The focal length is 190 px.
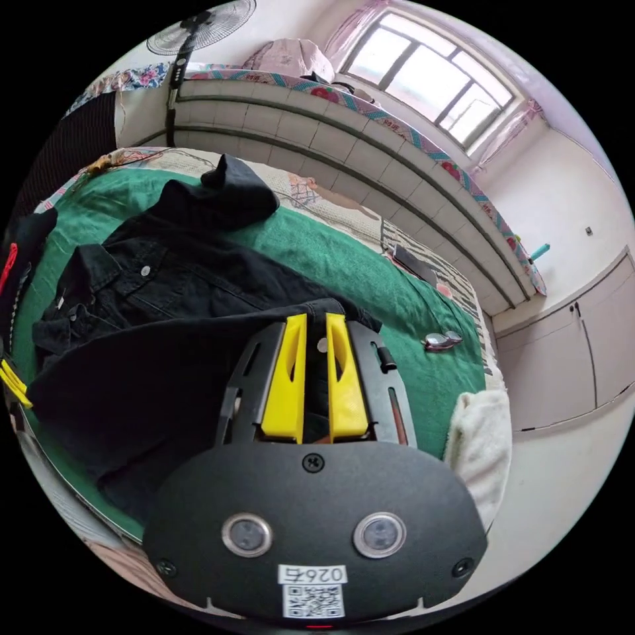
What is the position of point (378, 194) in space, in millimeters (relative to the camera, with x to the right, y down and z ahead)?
(343, -723, 884)

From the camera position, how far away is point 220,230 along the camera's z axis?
265 millimetres

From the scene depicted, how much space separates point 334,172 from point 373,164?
0.217m

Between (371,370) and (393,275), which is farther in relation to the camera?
(393,275)

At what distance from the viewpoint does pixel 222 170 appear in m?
0.238

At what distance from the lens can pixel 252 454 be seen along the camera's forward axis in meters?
0.046

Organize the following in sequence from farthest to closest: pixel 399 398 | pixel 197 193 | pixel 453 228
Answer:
pixel 453 228 → pixel 197 193 → pixel 399 398

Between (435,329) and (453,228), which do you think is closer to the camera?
(435,329)

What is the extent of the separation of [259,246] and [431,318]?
39.5cm

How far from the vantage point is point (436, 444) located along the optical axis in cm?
27.7

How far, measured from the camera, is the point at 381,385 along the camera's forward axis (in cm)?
7.3

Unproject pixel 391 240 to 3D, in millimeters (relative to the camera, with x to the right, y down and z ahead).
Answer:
(208, -228, 475)

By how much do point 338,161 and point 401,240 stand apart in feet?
2.217

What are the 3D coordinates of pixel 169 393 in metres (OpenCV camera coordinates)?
(-0.172, 0.084, 0.163)

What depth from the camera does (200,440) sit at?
0.163m

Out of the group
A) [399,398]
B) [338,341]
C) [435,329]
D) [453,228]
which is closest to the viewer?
[399,398]

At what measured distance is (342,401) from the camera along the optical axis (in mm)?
69

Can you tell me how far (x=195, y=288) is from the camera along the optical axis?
0.228m

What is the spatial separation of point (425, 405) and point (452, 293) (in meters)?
0.401

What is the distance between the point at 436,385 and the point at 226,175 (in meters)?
0.542

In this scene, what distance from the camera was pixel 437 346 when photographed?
0.368 metres

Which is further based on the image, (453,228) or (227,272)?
(453,228)

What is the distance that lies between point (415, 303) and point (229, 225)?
404 millimetres
